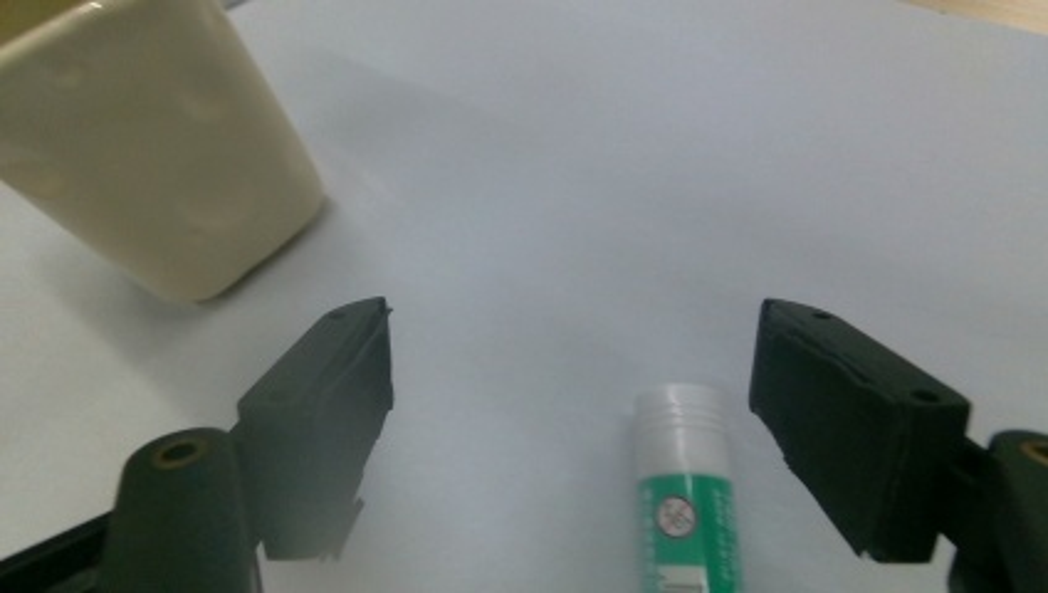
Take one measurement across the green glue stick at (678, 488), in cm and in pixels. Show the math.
Actual size: about 2.3 cm
Edges: (638, 491), (729, 486)
Size in the image = sqrt((729 - 638)^2 + (491 - 486)^2) = 91 px
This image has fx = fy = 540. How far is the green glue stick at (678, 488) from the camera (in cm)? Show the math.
Distance from the camera = focal length * actual size / size in the image = 540 * 2.3 / 91 = 13.6 cm
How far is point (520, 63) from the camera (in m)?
0.281
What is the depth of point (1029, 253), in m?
0.188
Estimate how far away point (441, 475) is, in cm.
17.2
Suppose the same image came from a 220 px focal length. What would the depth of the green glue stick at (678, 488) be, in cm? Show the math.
Distance from the camera = focal length * actual size / size in the image = 220 * 2.3 / 91 = 5.6 cm
